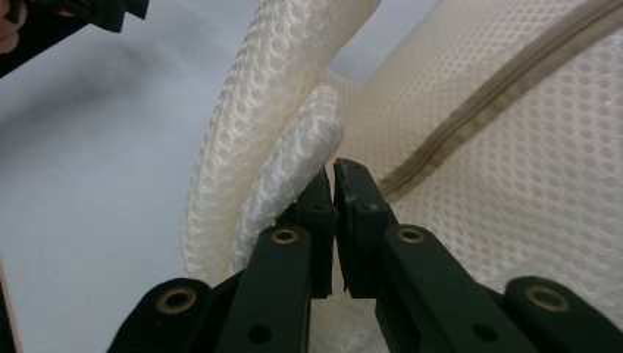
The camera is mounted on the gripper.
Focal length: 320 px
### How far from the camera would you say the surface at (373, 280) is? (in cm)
The depth is 8.2 centimeters.

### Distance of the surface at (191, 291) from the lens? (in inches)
Its depth is about 2.3 inches.

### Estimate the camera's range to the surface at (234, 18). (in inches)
The camera is 14.0 inches from the surface at (234, 18).

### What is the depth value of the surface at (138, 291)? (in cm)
Approximately 21.0 centimeters.

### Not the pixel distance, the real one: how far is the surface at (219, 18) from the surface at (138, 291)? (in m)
Straight line: 0.300 meters.

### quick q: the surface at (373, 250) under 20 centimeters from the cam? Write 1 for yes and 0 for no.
1

